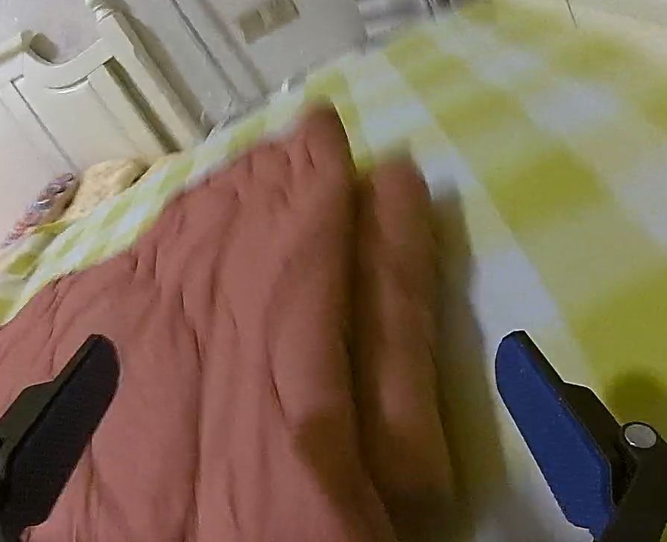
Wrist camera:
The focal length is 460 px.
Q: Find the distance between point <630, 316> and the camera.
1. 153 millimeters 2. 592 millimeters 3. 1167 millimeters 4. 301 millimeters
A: 1
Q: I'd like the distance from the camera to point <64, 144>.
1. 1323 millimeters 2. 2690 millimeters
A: 1
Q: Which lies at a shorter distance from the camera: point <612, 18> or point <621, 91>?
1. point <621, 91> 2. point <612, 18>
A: 1
